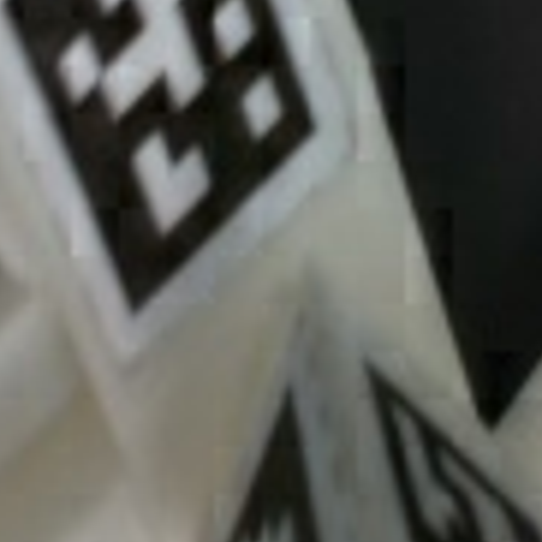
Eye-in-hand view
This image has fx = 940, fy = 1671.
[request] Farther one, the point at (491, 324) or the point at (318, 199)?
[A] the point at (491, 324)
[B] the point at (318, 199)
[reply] A
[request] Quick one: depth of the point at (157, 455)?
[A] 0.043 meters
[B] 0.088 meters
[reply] B
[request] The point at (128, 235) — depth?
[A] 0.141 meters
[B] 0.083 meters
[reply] B
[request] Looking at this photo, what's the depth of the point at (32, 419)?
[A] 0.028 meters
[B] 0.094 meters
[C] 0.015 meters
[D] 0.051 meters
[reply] B
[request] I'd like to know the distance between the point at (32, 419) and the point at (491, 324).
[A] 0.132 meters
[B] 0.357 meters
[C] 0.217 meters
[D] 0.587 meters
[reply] A
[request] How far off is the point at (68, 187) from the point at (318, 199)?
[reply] 0.022 meters.
